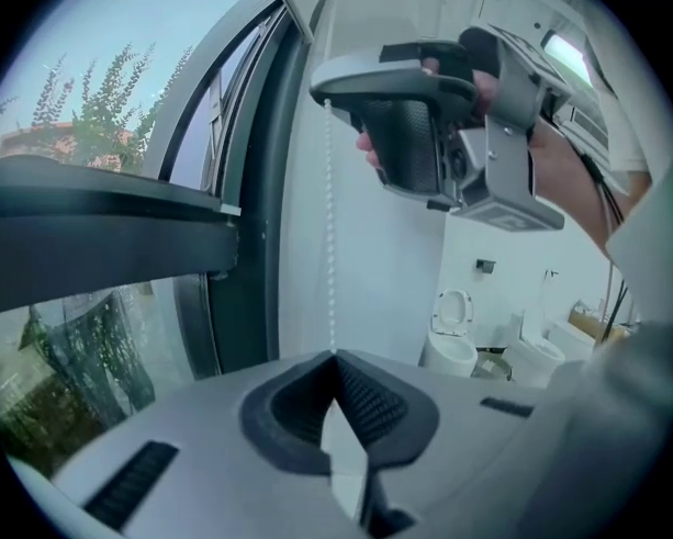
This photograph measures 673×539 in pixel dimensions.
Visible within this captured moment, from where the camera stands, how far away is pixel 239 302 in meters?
0.233

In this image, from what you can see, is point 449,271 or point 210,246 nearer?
point 210,246

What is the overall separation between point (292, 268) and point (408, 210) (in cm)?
18.3

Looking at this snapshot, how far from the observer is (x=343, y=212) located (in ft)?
0.717

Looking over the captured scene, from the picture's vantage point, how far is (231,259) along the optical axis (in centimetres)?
21.5

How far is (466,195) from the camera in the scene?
8.8 cm

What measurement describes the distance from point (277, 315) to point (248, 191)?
0.195 metres

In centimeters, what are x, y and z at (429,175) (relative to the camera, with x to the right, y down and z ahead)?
(6.6, -6.7, 10.0)

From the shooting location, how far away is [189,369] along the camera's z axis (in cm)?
31.7

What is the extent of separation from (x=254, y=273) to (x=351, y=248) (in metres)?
0.142

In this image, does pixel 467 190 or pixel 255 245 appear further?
pixel 255 245

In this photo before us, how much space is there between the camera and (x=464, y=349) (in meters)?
1.095

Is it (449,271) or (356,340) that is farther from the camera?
(449,271)

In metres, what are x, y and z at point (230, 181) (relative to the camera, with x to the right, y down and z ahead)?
(-0.133, -0.111, 0.172)

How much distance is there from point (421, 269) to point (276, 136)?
27.5 cm

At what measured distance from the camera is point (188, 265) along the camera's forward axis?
0.151 meters

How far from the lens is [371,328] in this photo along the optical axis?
0.232 m

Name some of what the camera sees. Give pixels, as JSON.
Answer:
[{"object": "chain", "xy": [331, 234]}]
